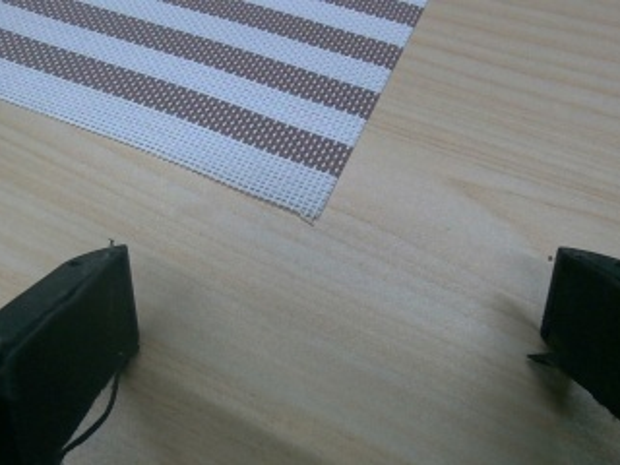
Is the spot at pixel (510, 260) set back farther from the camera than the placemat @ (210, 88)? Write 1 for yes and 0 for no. 0
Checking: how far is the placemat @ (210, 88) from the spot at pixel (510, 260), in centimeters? 10.0 cm
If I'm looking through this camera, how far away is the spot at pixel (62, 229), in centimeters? 10.8 cm
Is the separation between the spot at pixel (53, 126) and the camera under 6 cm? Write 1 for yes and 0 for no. 0
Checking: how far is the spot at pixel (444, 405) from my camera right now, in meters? 0.091 m
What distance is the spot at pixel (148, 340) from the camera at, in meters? 0.096 m
